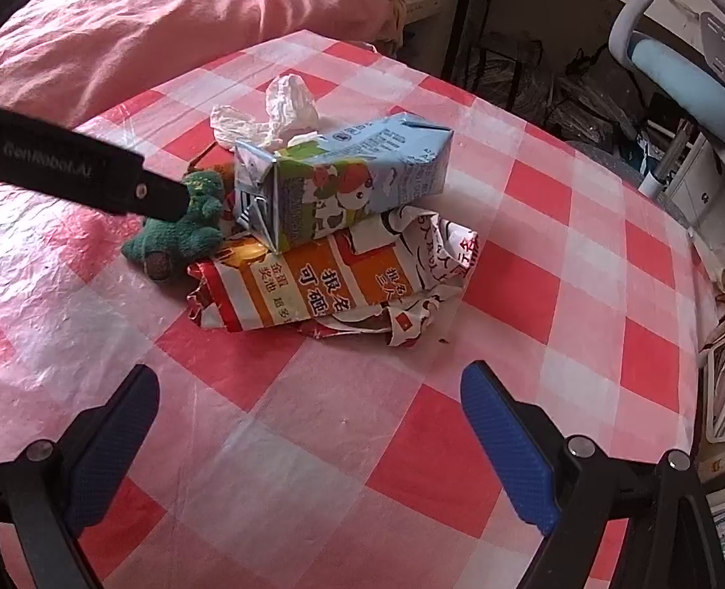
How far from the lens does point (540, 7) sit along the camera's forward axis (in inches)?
41.40

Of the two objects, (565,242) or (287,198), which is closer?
(287,198)

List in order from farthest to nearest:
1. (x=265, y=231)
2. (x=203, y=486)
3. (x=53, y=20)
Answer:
(x=53, y=20), (x=265, y=231), (x=203, y=486)

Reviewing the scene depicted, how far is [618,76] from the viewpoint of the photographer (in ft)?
3.330

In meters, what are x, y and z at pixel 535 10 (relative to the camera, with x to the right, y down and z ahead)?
(0.692, -1.017, 1.072)

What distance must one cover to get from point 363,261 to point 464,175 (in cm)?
12.5

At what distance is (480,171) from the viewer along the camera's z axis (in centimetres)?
27.2

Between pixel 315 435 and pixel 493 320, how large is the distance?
10.8 cm

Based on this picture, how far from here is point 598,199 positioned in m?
0.281

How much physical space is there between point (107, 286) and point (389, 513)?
0.557ft

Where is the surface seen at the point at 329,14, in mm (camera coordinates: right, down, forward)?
(-31, -368, 422)

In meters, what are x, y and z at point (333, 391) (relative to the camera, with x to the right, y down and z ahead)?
(-0.012, 0.041, 0.164)

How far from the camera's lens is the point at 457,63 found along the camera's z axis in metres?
1.102

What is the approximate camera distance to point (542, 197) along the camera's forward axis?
0.876 feet

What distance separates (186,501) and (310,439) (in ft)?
0.184

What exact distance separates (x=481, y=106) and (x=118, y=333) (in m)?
0.351

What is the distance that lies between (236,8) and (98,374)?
0.427 m

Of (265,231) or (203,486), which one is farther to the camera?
(265,231)

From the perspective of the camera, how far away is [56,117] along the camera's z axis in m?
0.226

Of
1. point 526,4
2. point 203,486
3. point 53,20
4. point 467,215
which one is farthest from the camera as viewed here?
point 526,4

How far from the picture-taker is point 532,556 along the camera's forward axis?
130mm

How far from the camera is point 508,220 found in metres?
0.246
